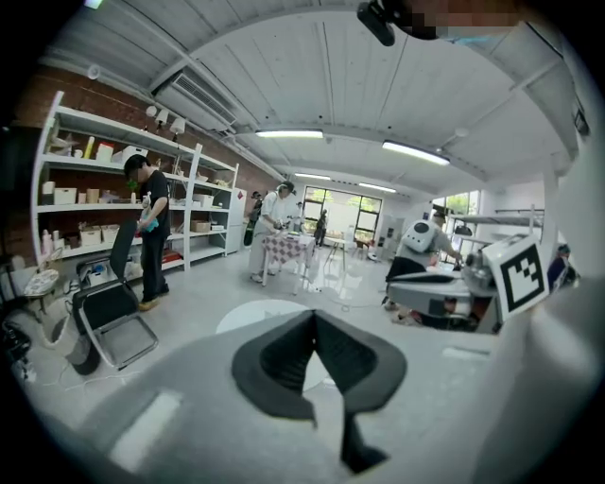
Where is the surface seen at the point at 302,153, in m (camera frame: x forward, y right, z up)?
(3.750, -0.145, 2.514)

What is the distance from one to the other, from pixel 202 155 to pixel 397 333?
153.24 inches

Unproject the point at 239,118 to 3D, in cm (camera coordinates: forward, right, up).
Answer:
(224.7, -139.0, 251.8)

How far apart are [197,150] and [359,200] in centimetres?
504.2

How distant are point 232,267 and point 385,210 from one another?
548.6cm

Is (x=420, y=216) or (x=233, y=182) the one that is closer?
(x=233, y=182)

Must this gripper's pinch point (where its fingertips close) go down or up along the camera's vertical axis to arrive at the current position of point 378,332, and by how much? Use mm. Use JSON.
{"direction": "down", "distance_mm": 1095}

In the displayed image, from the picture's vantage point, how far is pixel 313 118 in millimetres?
2165

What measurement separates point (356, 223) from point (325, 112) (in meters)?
3.980

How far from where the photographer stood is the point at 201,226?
7.196 feet

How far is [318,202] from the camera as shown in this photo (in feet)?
17.821

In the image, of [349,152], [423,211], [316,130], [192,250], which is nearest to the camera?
[316,130]

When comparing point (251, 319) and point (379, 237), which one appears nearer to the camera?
point (251, 319)

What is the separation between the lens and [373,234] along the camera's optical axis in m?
5.233

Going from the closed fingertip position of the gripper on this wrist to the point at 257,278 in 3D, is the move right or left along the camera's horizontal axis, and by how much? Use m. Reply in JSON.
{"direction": "left", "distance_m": 0.848}

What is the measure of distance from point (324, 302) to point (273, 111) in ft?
11.221

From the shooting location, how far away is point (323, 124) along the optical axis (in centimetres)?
226.1

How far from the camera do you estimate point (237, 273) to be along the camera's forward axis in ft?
7.846

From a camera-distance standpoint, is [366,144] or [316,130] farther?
[366,144]

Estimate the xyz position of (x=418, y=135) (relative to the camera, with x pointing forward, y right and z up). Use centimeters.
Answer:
(179.0, 196.6, 185.6)

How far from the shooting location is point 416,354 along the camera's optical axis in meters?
1.093

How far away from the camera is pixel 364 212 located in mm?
5154

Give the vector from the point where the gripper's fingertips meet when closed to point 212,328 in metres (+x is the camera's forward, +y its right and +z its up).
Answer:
(1.039, -0.965, -0.839)

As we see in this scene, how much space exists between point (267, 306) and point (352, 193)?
534.1cm

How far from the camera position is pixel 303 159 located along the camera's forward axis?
13.524ft

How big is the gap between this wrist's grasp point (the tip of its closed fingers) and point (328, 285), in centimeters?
268.2

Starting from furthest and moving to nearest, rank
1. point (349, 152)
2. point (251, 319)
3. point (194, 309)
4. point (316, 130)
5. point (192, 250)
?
point (349, 152), point (192, 250), point (316, 130), point (194, 309), point (251, 319)
